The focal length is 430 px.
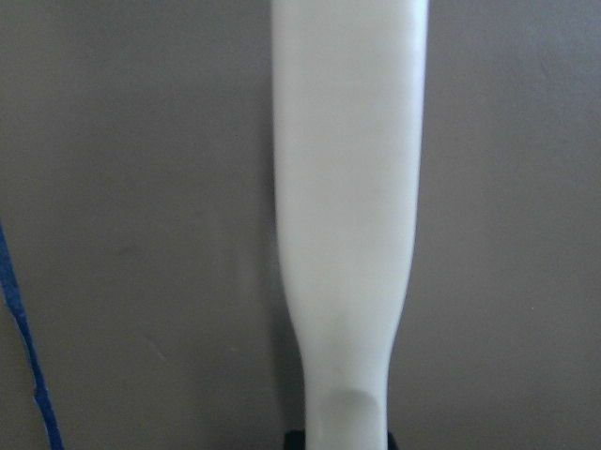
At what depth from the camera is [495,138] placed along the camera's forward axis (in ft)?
0.868

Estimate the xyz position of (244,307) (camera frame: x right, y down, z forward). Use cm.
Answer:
(-3.6, 5.3, 27.5)

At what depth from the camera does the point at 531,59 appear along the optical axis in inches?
10.06

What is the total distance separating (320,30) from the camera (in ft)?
0.421

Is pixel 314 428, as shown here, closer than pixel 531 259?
Yes

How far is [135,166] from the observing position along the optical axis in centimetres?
24.8

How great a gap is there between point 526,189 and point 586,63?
8.2 centimetres

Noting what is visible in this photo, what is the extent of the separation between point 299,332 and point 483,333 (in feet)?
0.661

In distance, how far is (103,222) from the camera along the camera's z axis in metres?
0.254

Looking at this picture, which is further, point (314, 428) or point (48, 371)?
point (48, 371)

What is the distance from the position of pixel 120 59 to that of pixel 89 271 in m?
0.124

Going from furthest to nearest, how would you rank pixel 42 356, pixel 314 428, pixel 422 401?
pixel 422 401 > pixel 42 356 > pixel 314 428

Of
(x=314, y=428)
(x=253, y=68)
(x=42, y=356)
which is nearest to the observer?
(x=314, y=428)

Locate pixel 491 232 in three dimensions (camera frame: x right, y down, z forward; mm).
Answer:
(122, 5, 279)

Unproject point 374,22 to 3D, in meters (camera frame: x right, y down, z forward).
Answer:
(0.021, -0.060, 0.128)

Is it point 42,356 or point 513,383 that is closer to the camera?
point 42,356

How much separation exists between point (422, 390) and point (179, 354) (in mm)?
166

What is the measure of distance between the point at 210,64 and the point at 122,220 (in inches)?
4.07

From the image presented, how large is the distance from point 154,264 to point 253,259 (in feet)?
0.194

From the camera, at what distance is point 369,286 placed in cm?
13.4

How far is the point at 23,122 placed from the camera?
9.31 inches

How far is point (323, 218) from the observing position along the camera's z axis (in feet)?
0.433

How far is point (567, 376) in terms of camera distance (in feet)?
1.018
